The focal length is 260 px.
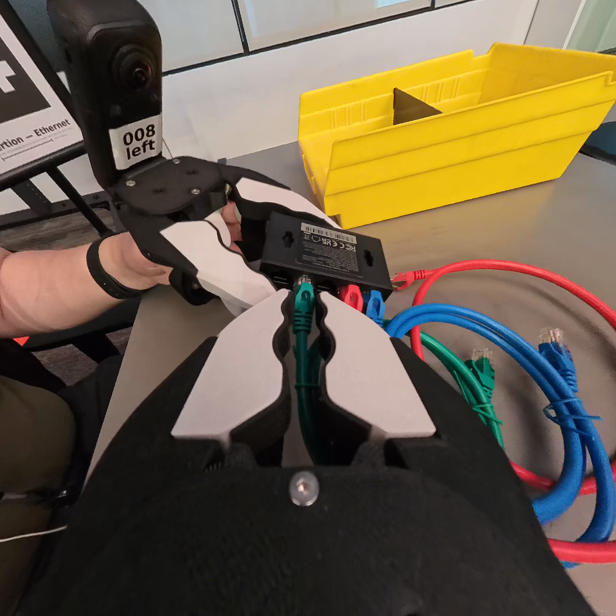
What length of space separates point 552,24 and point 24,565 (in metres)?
3.867

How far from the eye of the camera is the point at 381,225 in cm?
30.9

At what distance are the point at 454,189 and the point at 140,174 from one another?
0.307 m

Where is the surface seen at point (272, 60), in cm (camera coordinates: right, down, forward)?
(-28.2, -196.6, 205.3)

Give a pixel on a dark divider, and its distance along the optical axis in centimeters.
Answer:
[411, 108], 33.9 centimeters

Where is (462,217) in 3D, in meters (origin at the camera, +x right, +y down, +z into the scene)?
(0.175, -0.103, 0.293)

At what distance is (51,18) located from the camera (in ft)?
0.367

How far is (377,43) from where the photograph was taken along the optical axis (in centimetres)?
213.1

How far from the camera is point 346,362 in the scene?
0.278 feet

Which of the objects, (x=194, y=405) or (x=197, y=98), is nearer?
(x=194, y=405)

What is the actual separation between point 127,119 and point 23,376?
604 mm

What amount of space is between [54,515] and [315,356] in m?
0.345

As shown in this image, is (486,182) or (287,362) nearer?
(287,362)

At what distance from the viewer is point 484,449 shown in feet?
0.199

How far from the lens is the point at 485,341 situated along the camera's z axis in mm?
192

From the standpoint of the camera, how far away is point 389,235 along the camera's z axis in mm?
294

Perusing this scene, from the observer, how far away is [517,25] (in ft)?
7.382

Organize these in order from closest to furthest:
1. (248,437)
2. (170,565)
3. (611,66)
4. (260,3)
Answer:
(170,565) < (248,437) < (611,66) < (260,3)
